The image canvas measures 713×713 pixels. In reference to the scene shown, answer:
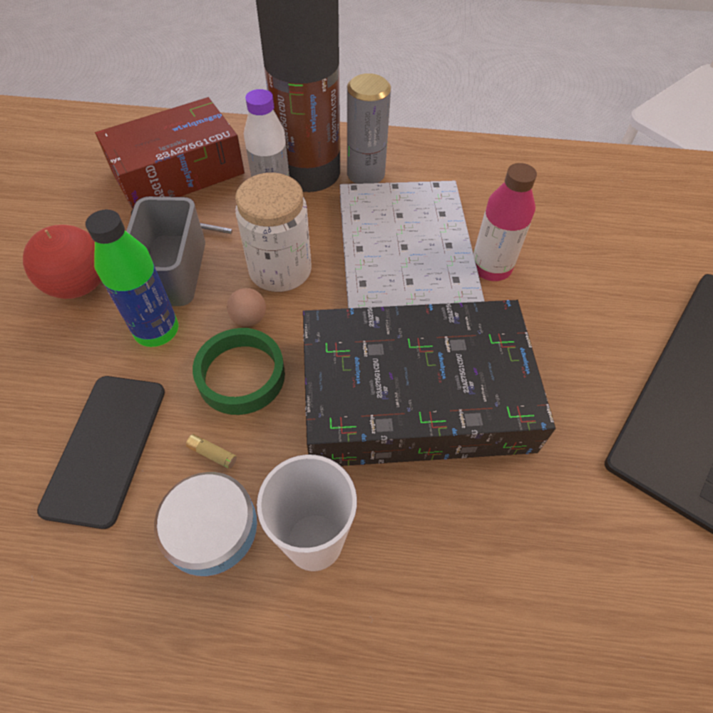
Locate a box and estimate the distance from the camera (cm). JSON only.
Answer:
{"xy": [172, 152], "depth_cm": 70.2}

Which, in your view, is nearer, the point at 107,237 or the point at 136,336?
the point at 107,237

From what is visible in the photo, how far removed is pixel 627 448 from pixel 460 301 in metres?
0.230

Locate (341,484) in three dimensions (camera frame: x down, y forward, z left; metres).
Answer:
(0.100, 0.438, 0.012)

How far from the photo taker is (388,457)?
0.535m

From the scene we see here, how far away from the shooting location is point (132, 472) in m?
0.533

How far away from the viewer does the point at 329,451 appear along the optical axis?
513mm

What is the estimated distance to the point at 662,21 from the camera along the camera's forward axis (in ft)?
8.821

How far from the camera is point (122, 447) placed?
1.787 ft

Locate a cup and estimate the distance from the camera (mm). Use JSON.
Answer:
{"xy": [308, 510], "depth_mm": 505}

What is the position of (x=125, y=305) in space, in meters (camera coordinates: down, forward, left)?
(-0.051, 0.556, 0.230)

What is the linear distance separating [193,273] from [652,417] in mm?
523

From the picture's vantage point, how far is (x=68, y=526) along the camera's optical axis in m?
0.511

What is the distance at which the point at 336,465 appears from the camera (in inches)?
16.79

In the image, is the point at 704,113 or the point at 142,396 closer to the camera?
the point at 142,396

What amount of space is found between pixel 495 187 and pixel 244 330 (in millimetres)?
408

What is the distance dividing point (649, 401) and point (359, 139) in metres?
0.454

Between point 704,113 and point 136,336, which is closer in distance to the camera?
point 136,336

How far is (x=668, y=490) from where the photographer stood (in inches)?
20.69
